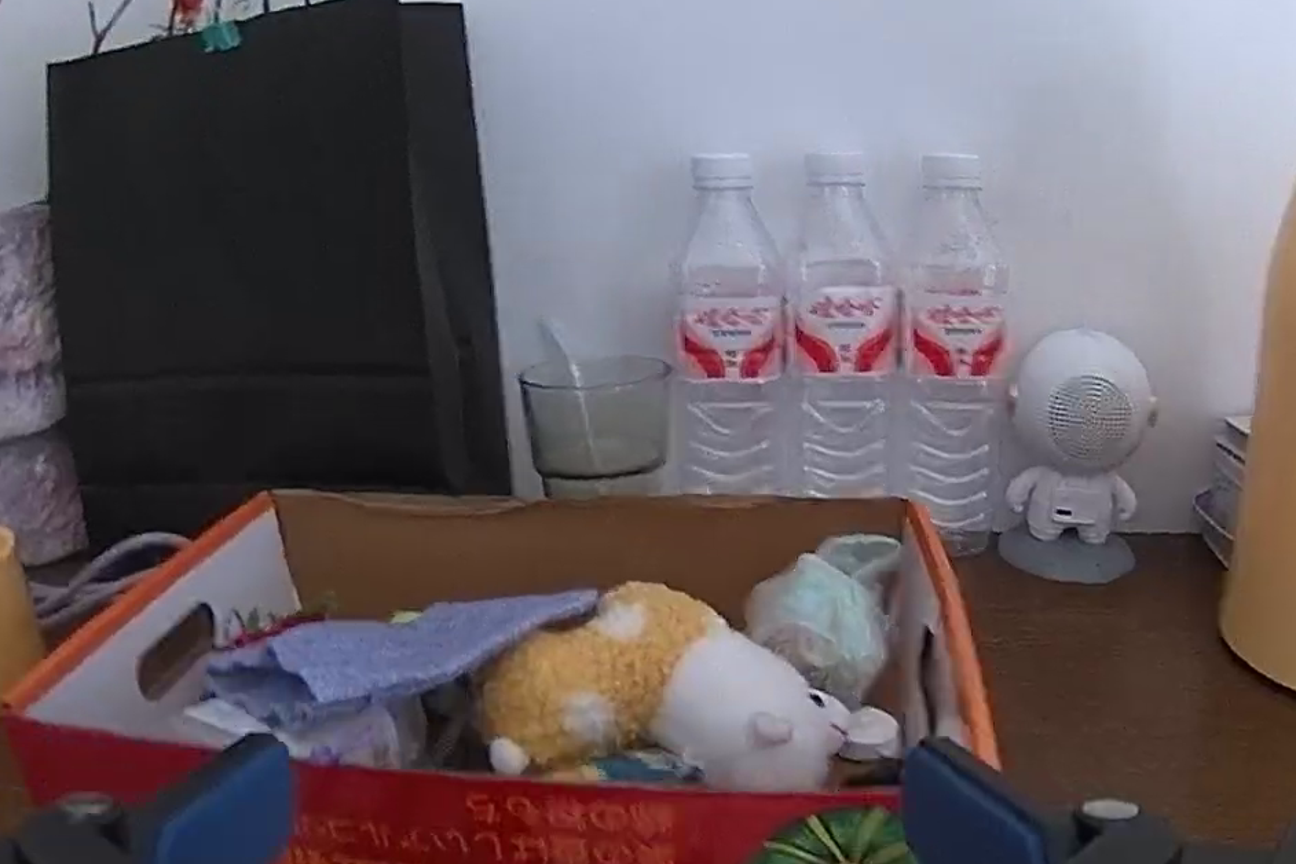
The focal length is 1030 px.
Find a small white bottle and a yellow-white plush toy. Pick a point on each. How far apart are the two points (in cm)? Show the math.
Small white bottle: pixel (845, 318), depth ≈ 53.0 cm
Yellow-white plush toy: pixel (654, 666), depth ≈ 38.0 cm
Gap across the image ≈ 19.4 cm
Depth gap = 53.0 − 38.0 = 15.0 cm
Total distance = √(gap across the image² + depth gap²) = √(19.4² + 15.0²) = 24.5 cm
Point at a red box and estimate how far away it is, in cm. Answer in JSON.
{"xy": [555, 859], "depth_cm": 28.5}
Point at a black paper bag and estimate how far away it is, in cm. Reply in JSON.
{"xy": [271, 231], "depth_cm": 51.2}
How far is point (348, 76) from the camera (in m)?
0.47
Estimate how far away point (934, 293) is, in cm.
52.1
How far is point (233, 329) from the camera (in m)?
0.54
